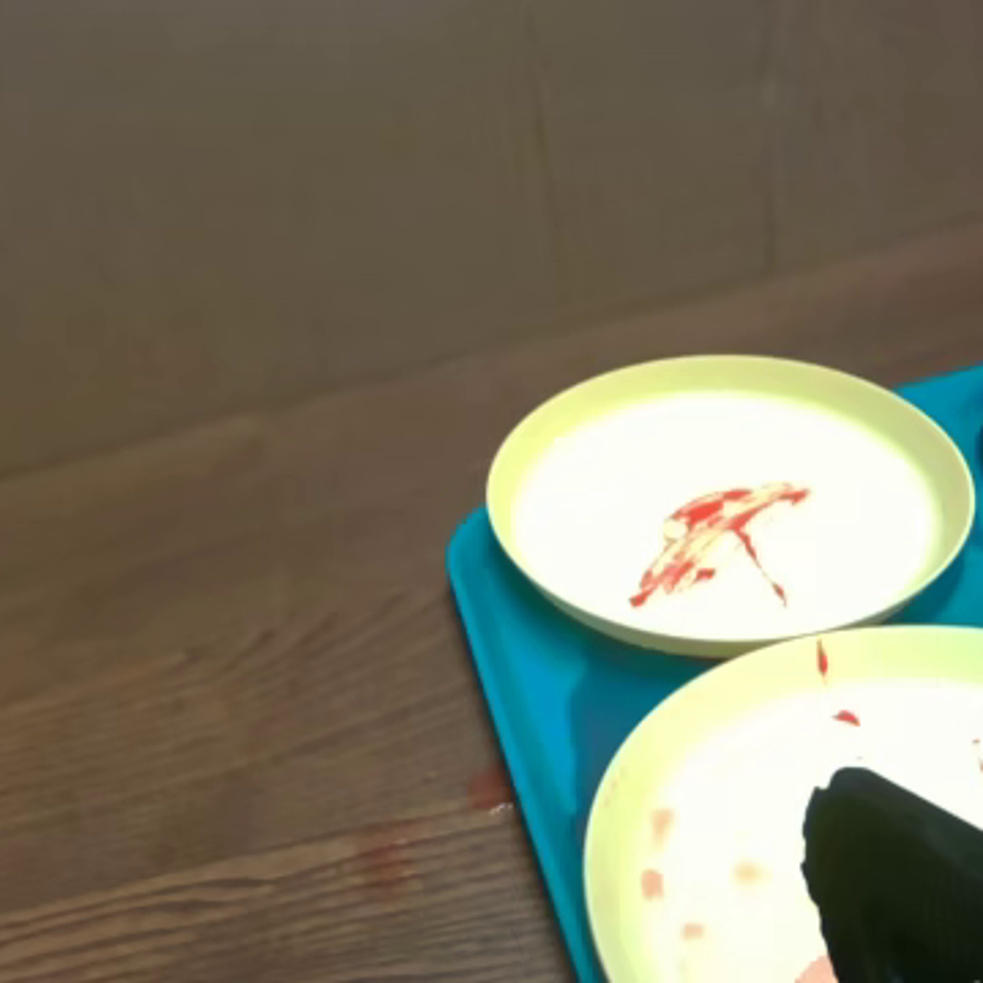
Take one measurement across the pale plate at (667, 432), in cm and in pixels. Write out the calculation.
Real size ≈ 18.0 cm
Edges: (510, 551), (953, 445)
Size in the image = sqrt((953 - 510)^2 + (551 - 445)^2) = 456 px
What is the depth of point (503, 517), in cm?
37.8
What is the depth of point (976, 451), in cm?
38.2
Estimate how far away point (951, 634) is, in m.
0.275
